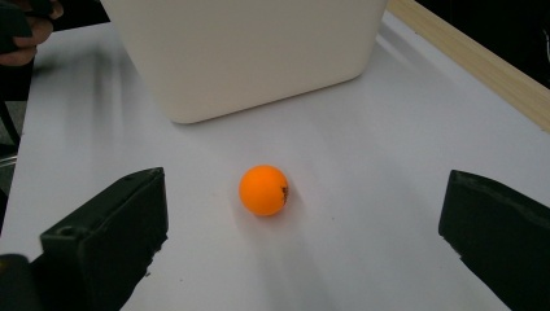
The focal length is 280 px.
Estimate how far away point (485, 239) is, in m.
0.072
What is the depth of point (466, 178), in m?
0.075
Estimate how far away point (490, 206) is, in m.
0.069
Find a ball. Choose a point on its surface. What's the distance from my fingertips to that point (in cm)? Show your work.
Where the fingertips would meet: at (296, 171), depth ≈ 11.2 cm
Ball: at (262, 189), depth ≈ 21.1 cm
Ahead = object depth - fingertip depth = 21.1 - 11.2 = 9.9 cm
Right of the fingertips ≈ -1.8 cm
Down from the fingertips ≈ 1.9 cm
Total distance = √(ahead² + right² + down²) = √(9.9² + (-1.8)² + 1.9²) = 10.2 cm
